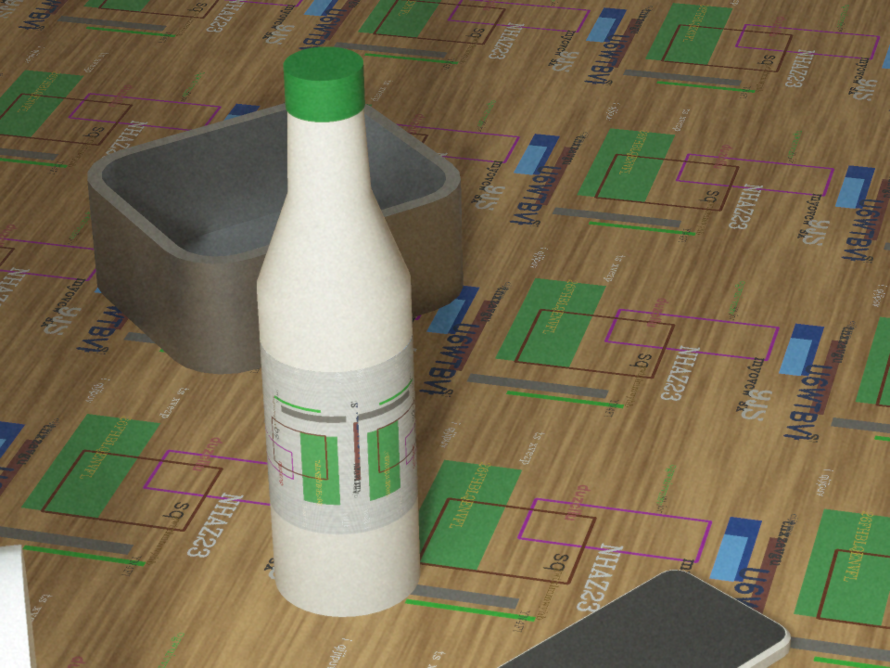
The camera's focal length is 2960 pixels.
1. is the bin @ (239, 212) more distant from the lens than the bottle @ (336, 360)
yep
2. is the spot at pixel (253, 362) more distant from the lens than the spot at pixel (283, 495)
yep
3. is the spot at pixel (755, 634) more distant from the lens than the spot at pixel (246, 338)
nope
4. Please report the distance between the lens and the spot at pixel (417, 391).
~1.3 m
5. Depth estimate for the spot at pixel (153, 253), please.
~1.4 m
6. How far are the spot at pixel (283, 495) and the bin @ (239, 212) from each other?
~0.3 m
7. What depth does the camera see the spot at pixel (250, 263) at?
~1.3 m
